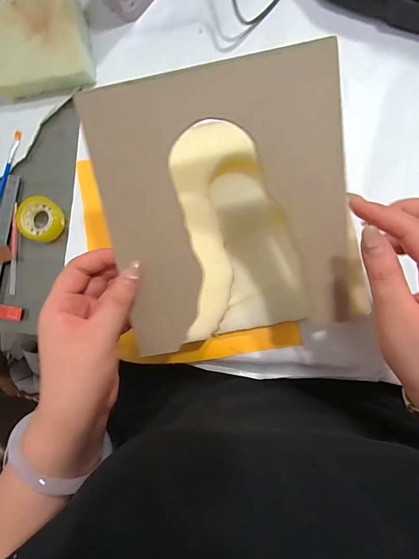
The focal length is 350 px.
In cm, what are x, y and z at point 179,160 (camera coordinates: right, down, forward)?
(-3.0, -11.3, 33.7)

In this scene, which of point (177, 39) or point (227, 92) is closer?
point (227, 92)

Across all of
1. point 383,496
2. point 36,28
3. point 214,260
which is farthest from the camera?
point 36,28

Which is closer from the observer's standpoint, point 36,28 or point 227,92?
point 227,92

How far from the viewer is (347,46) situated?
1.344 feet

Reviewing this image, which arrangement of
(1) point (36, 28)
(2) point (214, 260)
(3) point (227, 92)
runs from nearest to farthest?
(3) point (227, 92)
(2) point (214, 260)
(1) point (36, 28)

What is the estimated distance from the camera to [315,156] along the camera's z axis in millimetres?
262

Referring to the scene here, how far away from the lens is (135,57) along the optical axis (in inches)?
16.25

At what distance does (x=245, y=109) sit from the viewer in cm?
25.4

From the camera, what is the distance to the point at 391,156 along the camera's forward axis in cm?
39.5

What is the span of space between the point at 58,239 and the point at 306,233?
0.29m

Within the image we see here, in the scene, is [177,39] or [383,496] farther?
[177,39]

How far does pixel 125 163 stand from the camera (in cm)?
25.8

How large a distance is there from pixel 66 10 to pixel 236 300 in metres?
0.38

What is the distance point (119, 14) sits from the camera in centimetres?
42.3

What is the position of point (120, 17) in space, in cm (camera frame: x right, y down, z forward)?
(-10.7, -31.2, 42.5)

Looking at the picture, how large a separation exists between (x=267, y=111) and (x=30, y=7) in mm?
345

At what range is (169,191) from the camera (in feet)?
0.87

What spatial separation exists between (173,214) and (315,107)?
125 millimetres

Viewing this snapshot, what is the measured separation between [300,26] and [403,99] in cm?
14.1

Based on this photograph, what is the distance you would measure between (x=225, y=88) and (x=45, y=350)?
0.23 m

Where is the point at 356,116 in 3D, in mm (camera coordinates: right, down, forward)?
(163, -181, 403)

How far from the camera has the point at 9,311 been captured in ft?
1.30
